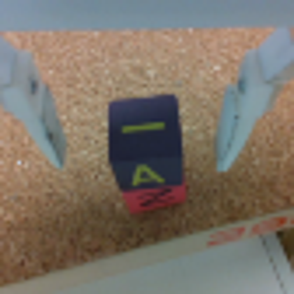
The estimated width of the dark purple-blue cube is 3.2 centimetres.
From the viewpoint of this photo, the dark purple-blue cube is 16.9 centimetres away.
